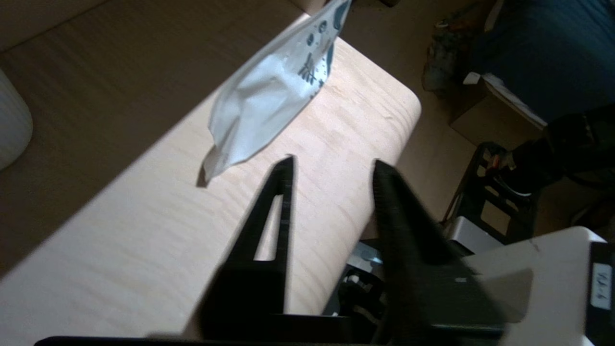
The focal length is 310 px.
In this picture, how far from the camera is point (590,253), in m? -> Depth: 0.270 metres.
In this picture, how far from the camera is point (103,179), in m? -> Depth: 0.252 metres.
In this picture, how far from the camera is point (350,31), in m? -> Depth: 1.624 metres.
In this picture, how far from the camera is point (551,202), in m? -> Depth: 1.553 metres.
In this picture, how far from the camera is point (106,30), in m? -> Depth: 0.312 metres.
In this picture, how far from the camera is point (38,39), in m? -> Depth: 0.290 metres.
